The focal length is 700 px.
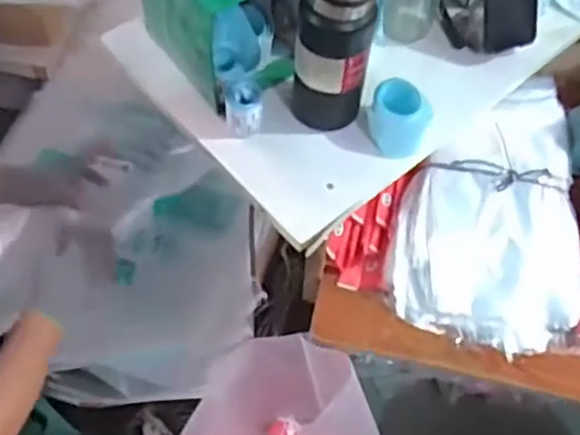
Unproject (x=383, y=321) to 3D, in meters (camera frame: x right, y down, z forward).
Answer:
(0.111, 0.123, 0.827)

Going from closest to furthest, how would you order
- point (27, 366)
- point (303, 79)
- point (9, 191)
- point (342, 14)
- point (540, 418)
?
1. point (342, 14)
2. point (303, 79)
3. point (27, 366)
4. point (9, 191)
5. point (540, 418)

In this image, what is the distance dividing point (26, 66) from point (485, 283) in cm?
81.7

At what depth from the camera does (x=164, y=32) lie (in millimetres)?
821

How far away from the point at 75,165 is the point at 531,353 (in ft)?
2.228

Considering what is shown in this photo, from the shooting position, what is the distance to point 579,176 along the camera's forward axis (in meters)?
0.914

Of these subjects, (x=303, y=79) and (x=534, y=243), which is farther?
(x=534, y=243)

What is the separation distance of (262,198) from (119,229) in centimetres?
35.0

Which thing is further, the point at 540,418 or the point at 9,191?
the point at 540,418

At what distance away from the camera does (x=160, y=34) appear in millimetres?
828

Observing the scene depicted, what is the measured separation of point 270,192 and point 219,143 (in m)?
0.086

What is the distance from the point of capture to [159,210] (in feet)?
3.498

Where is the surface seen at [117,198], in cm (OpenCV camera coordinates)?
(-25.8, -2.9, 104.8)

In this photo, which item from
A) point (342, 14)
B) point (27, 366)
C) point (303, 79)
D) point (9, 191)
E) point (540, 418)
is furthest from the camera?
point (540, 418)

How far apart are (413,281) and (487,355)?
119mm

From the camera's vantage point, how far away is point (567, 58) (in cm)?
99.4

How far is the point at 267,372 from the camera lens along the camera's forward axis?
0.853m

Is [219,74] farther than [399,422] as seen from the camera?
No

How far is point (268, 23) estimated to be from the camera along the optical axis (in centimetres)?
84.2

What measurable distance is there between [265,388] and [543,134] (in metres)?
0.487

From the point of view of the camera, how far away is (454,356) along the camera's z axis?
2.651 feet

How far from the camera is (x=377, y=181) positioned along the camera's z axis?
793 millimetres

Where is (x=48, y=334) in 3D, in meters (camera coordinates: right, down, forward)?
(-0.296, 0.144, 0.866)
